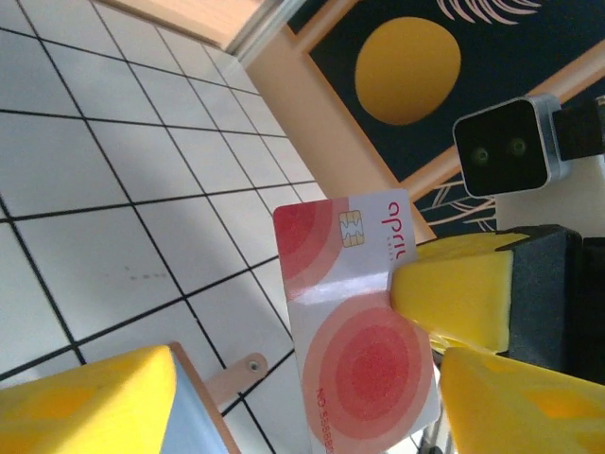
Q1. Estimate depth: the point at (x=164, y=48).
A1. It's 0.541 m away.

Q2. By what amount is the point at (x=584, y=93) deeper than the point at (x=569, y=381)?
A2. By about 0.464 m.

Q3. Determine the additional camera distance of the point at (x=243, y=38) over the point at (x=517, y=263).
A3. 0.623 m.

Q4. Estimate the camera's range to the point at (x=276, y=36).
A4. It's 0.740 m away.

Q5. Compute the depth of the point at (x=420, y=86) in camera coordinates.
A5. Somewhere near 0.640 m.

